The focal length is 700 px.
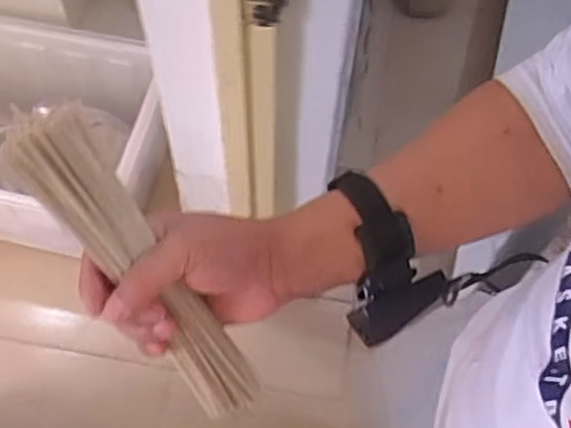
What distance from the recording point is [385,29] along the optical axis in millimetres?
2032

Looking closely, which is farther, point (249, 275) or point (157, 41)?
point (157, 41)

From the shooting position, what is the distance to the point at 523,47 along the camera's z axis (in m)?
1.913

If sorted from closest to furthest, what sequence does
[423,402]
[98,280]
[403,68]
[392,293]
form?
[98,280] → [392,293] → [423,402] → [403,68]

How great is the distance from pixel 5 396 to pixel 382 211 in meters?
1.262

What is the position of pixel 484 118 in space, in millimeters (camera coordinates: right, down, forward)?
(132, -63, 470)

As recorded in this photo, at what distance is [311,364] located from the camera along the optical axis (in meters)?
1.574

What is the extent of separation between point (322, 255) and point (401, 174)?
0.249 feet

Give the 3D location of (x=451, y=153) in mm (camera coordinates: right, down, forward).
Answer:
(109, -40, 464)

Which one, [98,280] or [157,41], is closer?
[98,280]

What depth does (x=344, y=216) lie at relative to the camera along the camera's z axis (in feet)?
1.504

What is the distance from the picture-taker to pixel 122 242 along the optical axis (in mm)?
426

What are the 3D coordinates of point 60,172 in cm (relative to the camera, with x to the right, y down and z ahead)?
(-12.8, -2.4, 39.8)

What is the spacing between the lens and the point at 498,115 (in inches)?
18.45

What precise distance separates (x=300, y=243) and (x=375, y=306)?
0.247 feet

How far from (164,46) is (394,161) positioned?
69.7cm

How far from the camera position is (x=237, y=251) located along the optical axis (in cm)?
43.9

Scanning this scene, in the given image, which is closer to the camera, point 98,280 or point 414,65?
point 98,280

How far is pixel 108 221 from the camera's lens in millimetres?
419

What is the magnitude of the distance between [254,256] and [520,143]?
188 mm

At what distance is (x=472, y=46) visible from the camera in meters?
2.246

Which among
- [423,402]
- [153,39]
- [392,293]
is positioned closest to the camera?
[392,293]

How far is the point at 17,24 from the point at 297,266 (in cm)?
136.9
